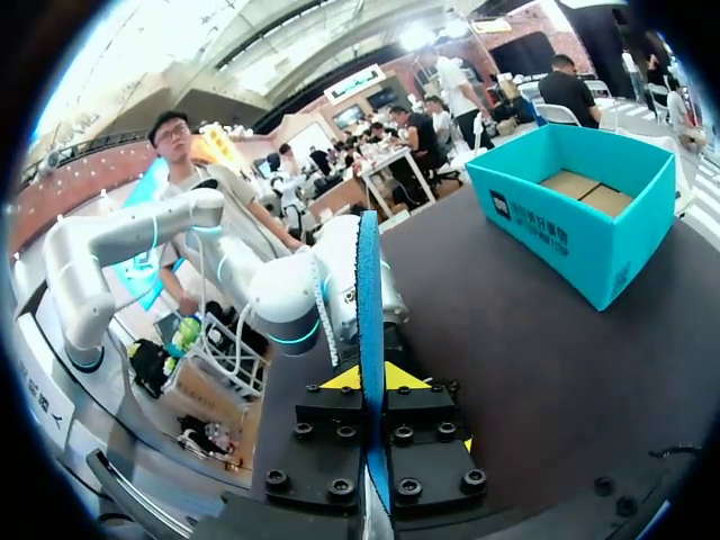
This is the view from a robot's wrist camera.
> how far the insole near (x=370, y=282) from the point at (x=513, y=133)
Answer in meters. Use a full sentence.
As the crow flies, the insole near (x=370, y=282) to the point at (x=513, y=133) is 4.437m.
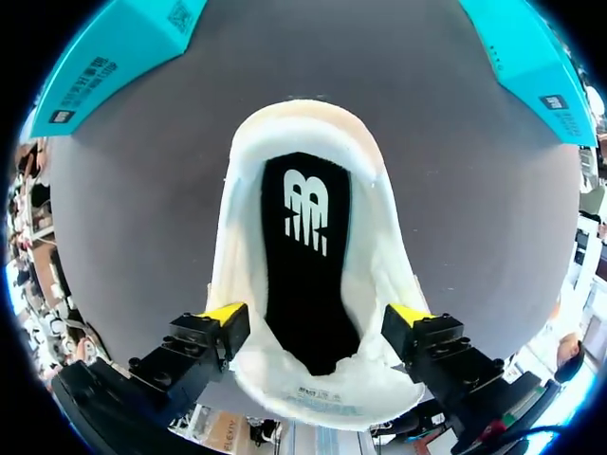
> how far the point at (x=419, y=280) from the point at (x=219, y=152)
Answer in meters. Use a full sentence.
As the crow flies, the point at (x=419, y=280) to the point at (x=219, y=152) is 0.241m.
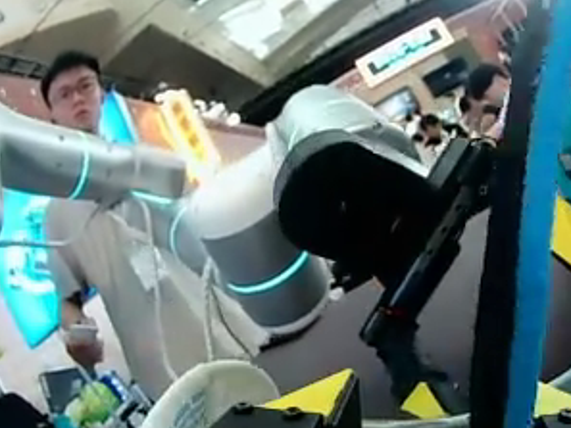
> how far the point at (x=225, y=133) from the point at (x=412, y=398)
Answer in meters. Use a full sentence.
As the crow flies, the point at (x=225, y=133) to the point at (x=412, y=398) is 6.835m.
